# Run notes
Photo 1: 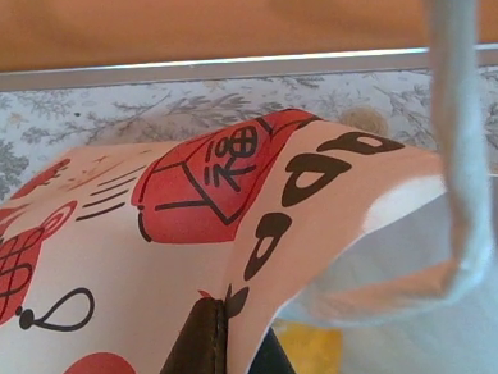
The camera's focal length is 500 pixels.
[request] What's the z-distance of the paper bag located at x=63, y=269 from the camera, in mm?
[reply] 165 mm
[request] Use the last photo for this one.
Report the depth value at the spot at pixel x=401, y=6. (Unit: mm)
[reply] 450 mm
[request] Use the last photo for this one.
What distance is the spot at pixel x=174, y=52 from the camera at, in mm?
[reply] 465 mm
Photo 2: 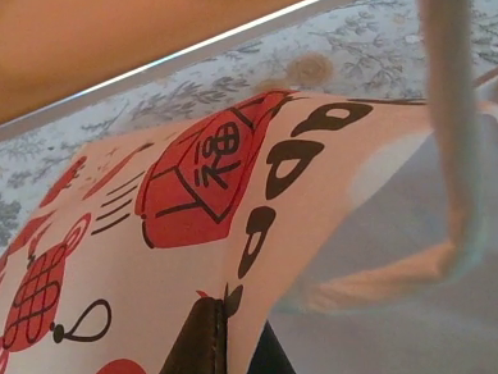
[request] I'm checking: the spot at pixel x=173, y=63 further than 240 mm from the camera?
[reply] Yep
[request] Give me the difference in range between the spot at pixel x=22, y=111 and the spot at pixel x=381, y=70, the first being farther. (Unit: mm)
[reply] 64 mm
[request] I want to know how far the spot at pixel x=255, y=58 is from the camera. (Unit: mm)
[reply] 451 mm
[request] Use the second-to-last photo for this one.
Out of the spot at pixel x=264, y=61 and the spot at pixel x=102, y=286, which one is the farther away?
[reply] The spot at pixel x=264, y=61
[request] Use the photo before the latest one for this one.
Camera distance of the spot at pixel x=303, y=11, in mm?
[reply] 445 mm
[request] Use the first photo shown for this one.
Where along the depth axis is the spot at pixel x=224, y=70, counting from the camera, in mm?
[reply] 451 mm
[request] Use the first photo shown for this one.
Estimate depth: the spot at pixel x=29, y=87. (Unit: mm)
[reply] 430 mm
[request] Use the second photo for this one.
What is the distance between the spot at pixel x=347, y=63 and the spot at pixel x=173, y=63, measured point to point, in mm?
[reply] 163 mm
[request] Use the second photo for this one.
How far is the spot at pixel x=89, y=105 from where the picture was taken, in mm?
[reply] 457 mm
